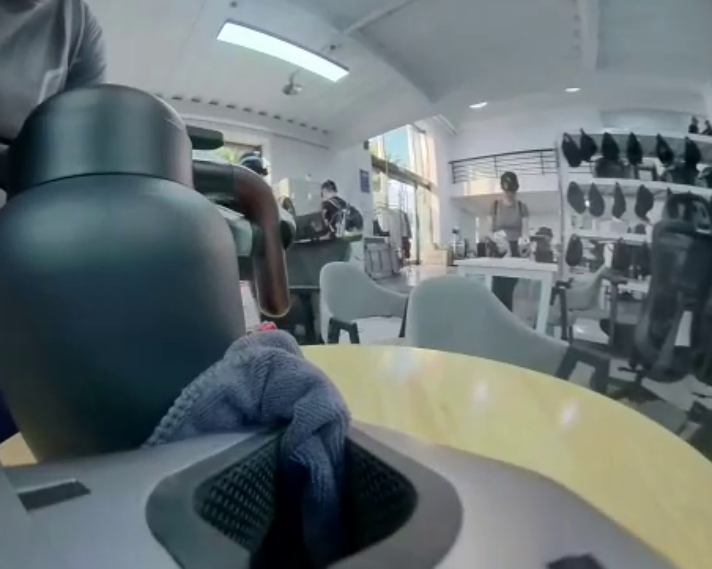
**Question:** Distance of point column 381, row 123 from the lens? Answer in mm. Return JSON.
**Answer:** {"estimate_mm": 3146}

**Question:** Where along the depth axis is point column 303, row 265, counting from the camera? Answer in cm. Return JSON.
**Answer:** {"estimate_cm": 140.3}

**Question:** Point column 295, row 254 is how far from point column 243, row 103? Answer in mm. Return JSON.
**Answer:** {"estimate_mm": 2572}

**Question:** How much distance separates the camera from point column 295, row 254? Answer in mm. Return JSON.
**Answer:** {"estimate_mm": 1439}

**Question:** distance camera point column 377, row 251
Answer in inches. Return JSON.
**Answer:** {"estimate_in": 173.2}

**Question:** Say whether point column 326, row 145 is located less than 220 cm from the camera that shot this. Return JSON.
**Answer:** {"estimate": false}

